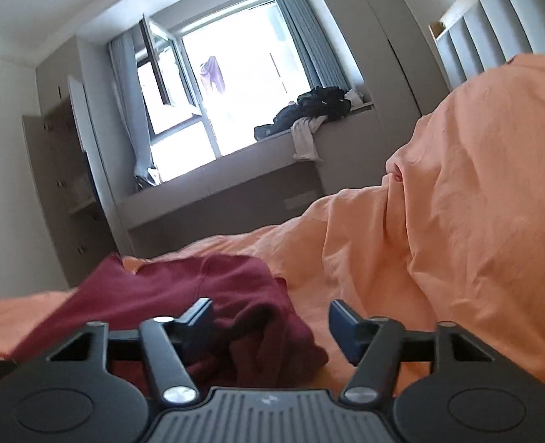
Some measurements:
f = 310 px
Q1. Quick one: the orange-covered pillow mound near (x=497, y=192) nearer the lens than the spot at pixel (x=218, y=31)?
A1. Yes

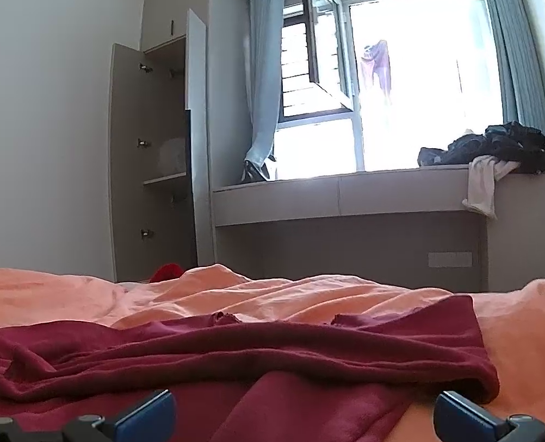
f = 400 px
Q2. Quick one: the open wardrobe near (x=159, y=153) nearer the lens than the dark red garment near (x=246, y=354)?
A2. No

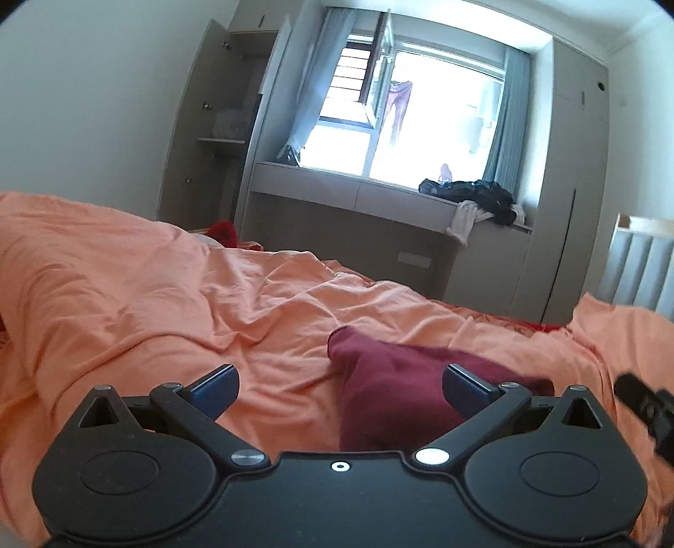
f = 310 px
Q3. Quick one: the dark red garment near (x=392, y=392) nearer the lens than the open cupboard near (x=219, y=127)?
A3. Yes

